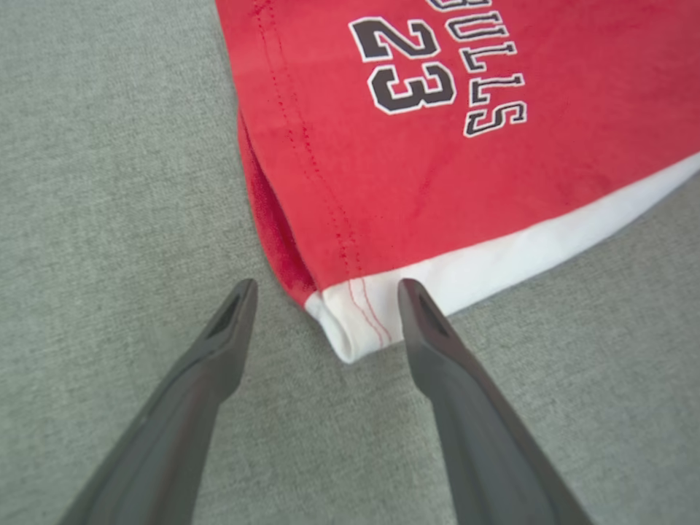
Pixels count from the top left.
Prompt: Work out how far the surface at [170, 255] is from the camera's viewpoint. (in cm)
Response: 10.0

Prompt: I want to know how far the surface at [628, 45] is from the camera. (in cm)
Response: 14.2

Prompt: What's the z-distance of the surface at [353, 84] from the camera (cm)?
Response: 11.2

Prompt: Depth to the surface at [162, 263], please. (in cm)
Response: 9.9

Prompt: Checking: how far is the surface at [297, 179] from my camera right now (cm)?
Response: 10.2

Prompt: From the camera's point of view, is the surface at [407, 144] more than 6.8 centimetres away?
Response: Yes.

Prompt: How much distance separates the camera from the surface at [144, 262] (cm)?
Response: 9.8

